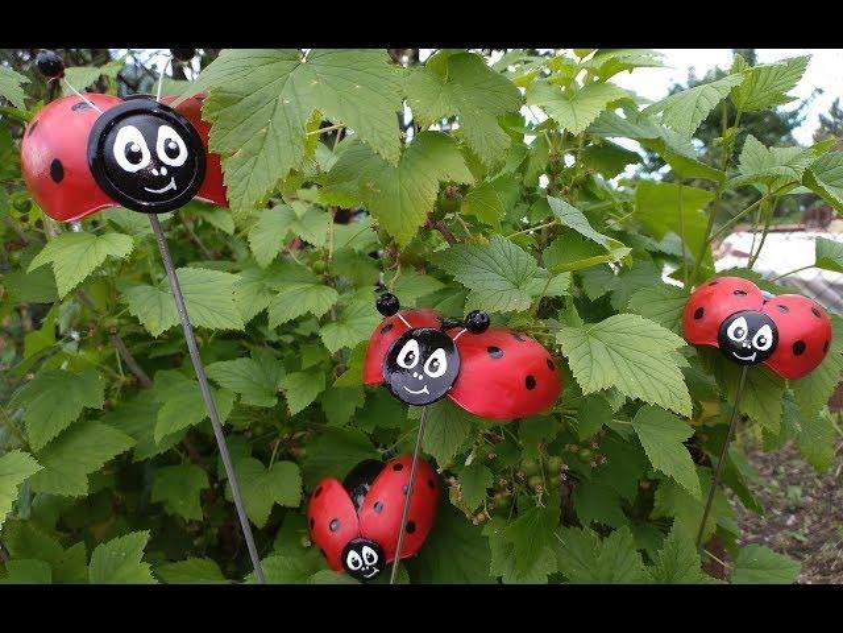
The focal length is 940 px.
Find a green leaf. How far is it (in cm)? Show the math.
Location: (287, 104)
Edge pixels: (211, 131), (401, 83)
Size in pixels = sqrt((401 - 211)^2 + (131 - 83)^2) = 196 px
Physical size ≈ 6.9 cm
Distance = focal length * physical size / size in pixels = 940 * 6.9 / 196 = 33.1 cm
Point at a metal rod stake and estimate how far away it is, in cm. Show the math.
Location: (207, 396)
Edge pixels: (152, 214), (262, 583)
Size in pixels = sqrt((262 - 152)^2 + (583 - 214)^2) = 385 px
Physical size ≈ 15.1 cm
Distance = focal length * physical size / size in pixels = 940 * 15.1 / 385 = 36.9 cm
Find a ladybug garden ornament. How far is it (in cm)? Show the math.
Location: (132, 180)
Edge pixels: (53, 53), (262, 579)
Size in pixels = sqrt((262 - 53)^2 + (579 - 53)^2) = 566 px
Physical size ≈ 20.7 cm
Distance = focal length * physical size / size in pixels = 940 * 20.7 / 566 = 34.4 cm
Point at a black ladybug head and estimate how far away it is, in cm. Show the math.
Location: (146, 156)
Edge pixels: (98, 119), (195, 193)
Size in pixels = sqrt((195 - 98)^2 + (193 - 119)^2) = 122 px
Physical size ≈ 4.4 cm
Distance = focal length * physical size / size in pixels = 940 * 4.4 / 122 = 33.9 cm
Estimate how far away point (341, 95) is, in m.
0.333
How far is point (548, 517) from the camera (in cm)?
44.9
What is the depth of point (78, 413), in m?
0.491
